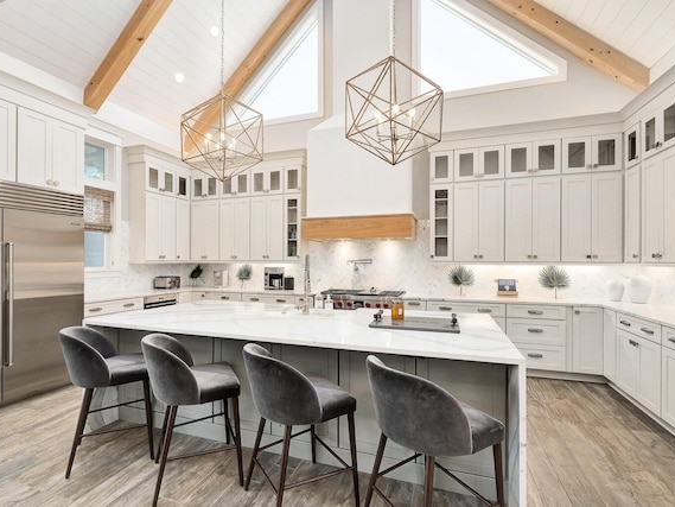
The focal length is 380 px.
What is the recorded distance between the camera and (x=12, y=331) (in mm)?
3426

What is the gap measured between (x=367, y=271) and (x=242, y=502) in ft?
12.4

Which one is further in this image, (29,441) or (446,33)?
(446,33)

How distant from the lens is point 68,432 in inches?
117

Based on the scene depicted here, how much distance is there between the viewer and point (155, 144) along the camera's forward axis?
5.67 m

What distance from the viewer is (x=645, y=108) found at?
3.80m

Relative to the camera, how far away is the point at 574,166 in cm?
445

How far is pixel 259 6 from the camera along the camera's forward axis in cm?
538

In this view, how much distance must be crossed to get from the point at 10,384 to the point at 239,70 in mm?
5074

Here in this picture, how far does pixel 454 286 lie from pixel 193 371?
3.72 meters

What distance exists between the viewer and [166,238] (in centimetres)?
566

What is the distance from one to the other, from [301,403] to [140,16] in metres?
4.59

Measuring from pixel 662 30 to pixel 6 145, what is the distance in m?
6.17

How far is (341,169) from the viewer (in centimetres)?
506

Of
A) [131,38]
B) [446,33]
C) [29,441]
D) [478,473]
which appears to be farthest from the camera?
[446,33]

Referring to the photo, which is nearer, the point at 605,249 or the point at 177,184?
the point at 605,249

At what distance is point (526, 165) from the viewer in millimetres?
4619

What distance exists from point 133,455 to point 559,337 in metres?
4.26

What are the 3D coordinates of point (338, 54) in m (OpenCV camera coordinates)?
(0.01, -2.68, 5.14)

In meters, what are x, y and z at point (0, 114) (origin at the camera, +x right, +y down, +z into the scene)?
(-3.04, -1.25, 3.37)

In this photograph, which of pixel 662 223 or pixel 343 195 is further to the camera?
pixel 343 195

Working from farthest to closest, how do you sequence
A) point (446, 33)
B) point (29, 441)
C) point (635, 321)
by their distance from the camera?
point (446, 33), point (635, 321), point (29, 441)

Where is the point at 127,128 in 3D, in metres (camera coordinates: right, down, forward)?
(-2.91, -1.72, 5.21)
